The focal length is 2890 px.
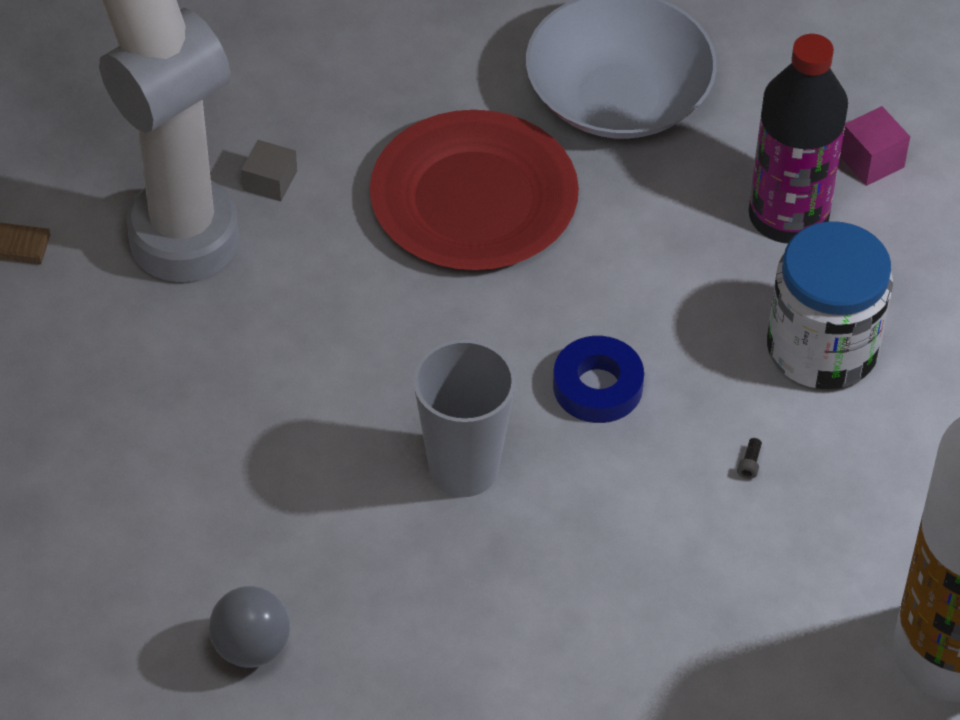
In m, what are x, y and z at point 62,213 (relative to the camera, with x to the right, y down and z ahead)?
(-0.329, -0.115, 2.275)

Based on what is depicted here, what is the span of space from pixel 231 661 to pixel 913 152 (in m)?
0.715

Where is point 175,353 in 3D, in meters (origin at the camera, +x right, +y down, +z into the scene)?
(-0.231, -0.005, 2.194)

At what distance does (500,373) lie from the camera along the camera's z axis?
2068 mm

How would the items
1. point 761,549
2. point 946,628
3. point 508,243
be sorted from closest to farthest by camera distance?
1. point 946,628
2. point 761,549
3. point 508,243

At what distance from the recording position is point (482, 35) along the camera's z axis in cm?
239.3

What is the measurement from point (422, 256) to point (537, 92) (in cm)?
17.3

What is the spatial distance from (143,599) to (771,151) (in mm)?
581

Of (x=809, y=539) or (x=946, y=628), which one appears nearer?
(x=946, y=628)

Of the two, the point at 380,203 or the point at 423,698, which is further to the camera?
the point at 380,203

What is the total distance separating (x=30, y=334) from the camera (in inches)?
86.73

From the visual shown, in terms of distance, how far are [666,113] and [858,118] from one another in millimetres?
156

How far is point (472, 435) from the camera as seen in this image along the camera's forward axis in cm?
204.0

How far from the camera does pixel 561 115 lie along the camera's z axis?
7.492 ft

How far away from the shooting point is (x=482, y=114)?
2.322 m

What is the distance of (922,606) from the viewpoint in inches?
77.00

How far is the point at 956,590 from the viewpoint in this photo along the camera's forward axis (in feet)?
6.271
